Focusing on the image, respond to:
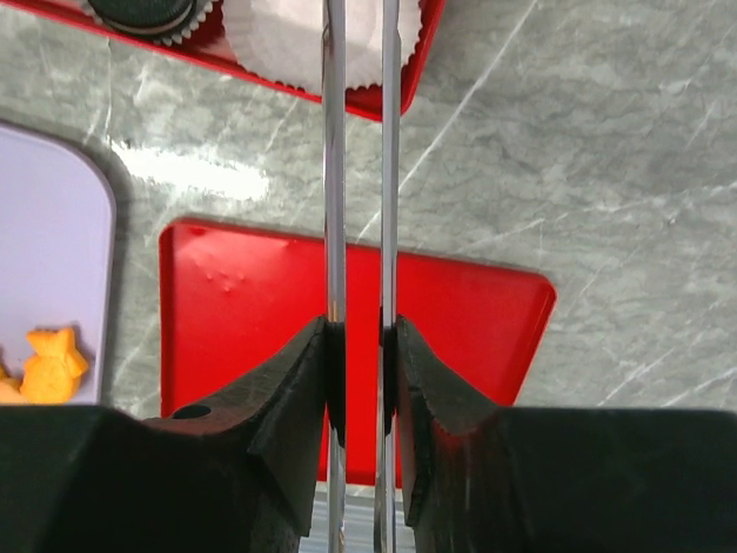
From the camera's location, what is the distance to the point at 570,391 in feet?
1.126

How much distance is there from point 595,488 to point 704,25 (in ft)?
0.978

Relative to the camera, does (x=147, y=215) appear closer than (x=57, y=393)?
Yes

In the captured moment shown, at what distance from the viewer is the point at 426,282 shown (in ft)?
0.976

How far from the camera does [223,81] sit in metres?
0.242

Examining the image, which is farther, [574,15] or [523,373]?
[523,373]

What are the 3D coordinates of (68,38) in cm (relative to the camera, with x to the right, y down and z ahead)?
(-15.1, -12.0, 23.2)

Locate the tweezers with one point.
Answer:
(334,168)

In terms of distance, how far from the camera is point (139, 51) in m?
0.235

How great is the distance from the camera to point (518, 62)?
241 millimetres

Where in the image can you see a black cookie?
(140, 4)

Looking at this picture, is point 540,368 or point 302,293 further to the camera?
point 540,368

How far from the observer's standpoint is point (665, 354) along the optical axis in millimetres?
330

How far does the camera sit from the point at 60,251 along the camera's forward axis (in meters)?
0.280

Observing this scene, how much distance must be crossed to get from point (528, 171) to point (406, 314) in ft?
0.386

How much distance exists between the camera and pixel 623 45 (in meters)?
0.238

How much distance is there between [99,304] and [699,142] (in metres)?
0.379

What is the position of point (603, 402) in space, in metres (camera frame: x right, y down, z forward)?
(0.180, 0.097, 0.349)

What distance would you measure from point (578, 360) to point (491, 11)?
0.778 ft
